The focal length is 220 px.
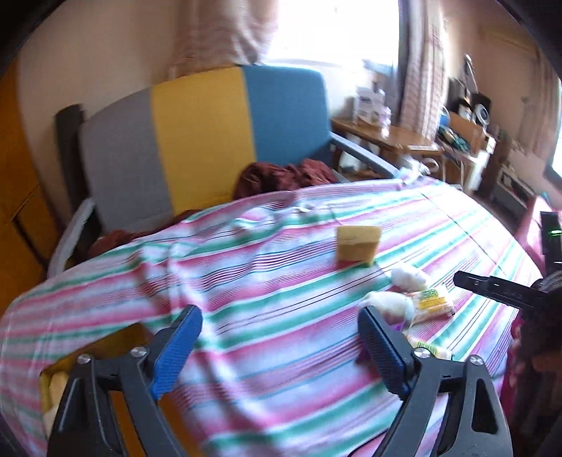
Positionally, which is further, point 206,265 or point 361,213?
point 361,213

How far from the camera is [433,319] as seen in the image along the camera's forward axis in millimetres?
259

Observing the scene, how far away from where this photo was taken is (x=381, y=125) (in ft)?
3.254

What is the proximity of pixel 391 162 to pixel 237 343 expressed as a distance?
3.180 feet

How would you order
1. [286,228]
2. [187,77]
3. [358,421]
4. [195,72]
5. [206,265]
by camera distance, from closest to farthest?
1. [358,421]
2. [206,265]
3. [286,228]
4. [187,77]
5. [195,72]

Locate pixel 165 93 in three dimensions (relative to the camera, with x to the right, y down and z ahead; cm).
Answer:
(-43.9, -59.0, 59.1)

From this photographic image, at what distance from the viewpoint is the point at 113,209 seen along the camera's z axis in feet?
2.360

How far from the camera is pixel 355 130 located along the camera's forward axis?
956 millimetres

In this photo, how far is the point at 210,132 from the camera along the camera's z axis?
0.720m

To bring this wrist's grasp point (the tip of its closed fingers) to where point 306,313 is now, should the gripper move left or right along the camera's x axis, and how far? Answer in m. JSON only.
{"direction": "right", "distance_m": 0.038}

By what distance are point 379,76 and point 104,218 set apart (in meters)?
1.822

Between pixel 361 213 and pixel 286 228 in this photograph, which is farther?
pixel 361 213

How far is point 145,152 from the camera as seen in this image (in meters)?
0.667

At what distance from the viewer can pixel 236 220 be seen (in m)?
0.401

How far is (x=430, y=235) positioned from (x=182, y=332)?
500mm

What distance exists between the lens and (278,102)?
0.745 m

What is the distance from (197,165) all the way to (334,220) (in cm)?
61.2

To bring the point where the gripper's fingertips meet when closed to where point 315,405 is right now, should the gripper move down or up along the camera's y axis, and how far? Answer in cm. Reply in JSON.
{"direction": "down", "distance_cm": 14.5}

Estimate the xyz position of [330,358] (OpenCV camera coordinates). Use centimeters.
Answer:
(6.3, 13.9, 23.7)

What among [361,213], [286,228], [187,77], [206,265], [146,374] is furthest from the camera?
[187,77]

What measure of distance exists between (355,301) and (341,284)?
0.119 ft

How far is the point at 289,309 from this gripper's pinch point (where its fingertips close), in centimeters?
16.9

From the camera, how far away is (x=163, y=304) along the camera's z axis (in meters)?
0.286

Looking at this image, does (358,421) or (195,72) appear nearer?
(358,421)

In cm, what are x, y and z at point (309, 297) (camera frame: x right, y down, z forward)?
(4.4, 7.5, 30.5)

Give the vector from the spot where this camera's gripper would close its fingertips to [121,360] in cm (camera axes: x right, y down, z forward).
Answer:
(-6.5, 1.2, -6.9)

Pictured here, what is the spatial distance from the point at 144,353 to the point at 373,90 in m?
1.318
